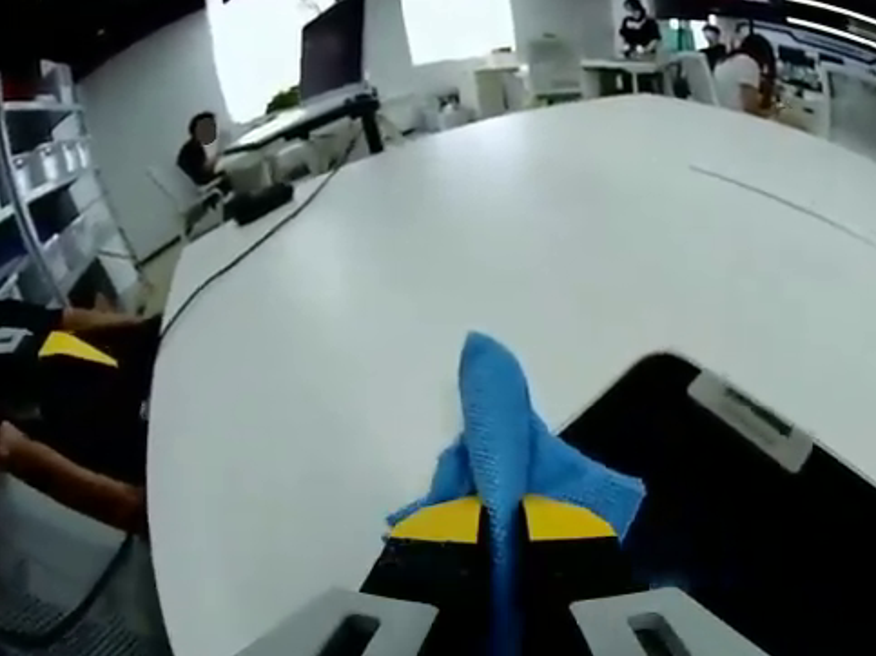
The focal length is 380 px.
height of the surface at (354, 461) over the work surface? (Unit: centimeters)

0.0 centimetres

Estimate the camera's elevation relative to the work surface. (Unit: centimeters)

13.9 centimetres

